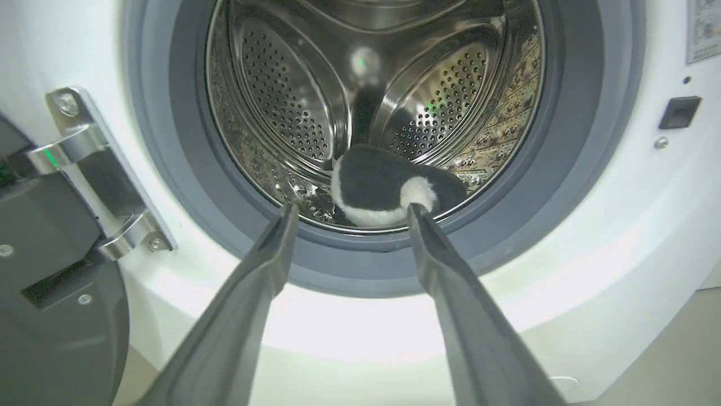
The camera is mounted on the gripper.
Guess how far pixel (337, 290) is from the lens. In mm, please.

285 millimeters

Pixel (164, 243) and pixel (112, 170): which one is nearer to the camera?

Pixel (112, 170)

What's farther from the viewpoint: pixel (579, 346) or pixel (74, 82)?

Pixel (579, 346)

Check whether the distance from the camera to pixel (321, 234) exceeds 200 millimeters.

Yes

